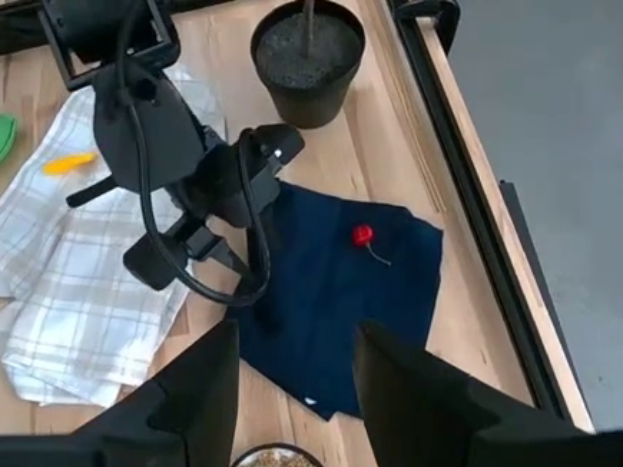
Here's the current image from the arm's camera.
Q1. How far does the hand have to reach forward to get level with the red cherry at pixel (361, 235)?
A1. 37.8 cm

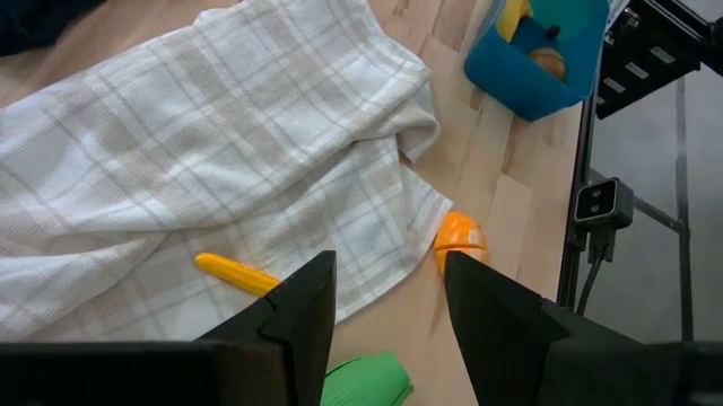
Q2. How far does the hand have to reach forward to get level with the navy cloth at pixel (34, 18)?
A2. 18.4 cm

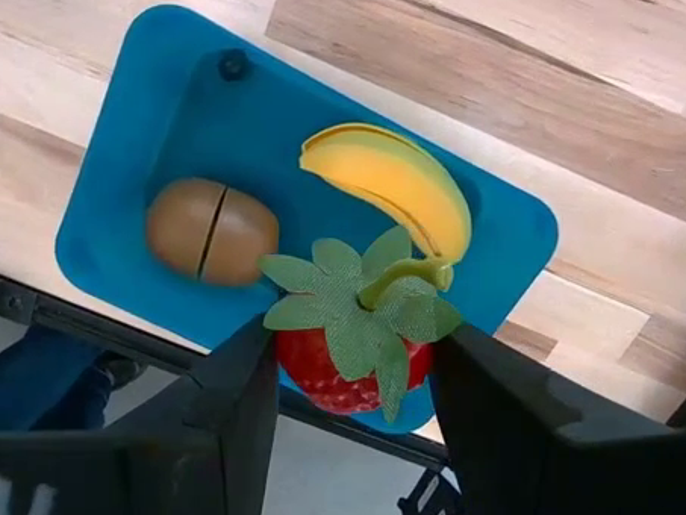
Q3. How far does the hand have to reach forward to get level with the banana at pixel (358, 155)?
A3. 12.7 cm

